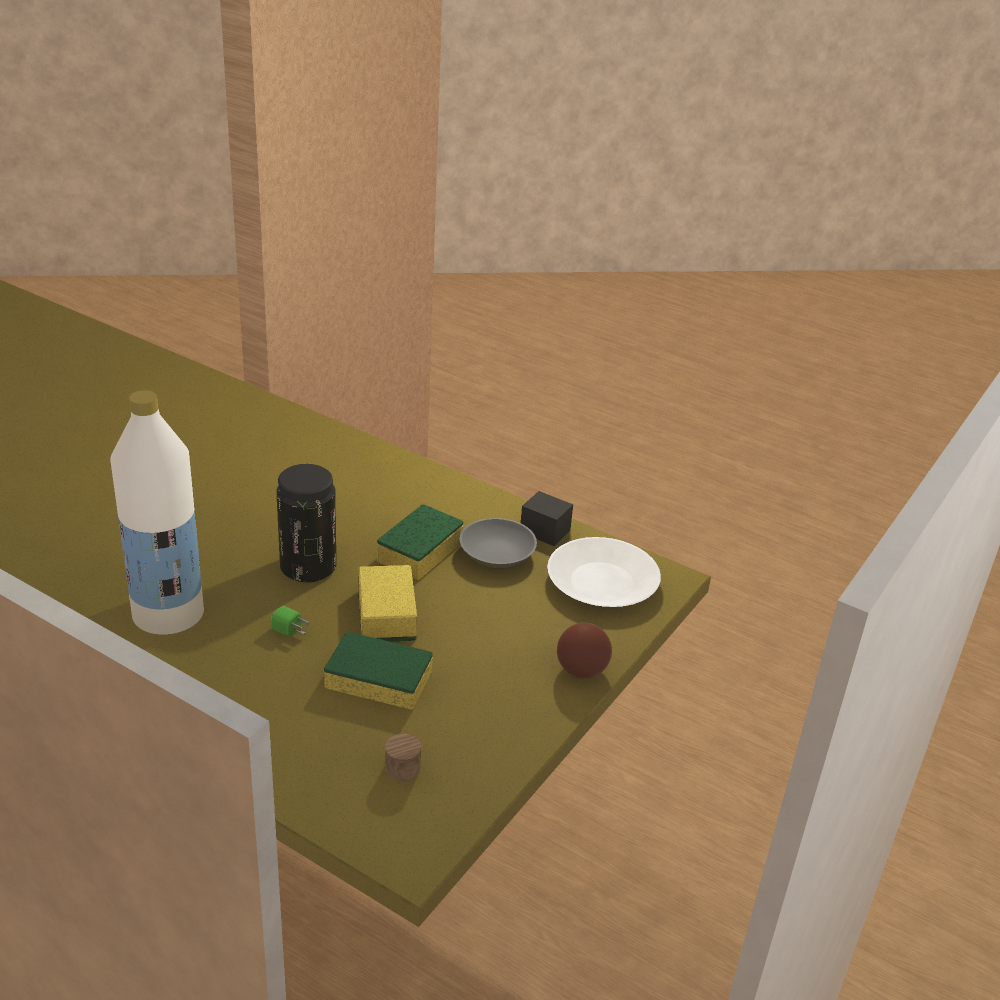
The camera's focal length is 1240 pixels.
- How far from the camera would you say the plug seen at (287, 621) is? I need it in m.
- Roughly 1.53 m.
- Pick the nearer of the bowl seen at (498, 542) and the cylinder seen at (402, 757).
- The cylinder, by the look of it.
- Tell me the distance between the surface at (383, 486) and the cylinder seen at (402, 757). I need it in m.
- The distance is about 0.57 m.
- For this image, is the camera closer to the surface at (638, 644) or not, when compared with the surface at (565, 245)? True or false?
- True.
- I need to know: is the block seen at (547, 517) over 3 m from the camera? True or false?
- False.
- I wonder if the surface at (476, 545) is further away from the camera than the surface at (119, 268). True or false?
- False.
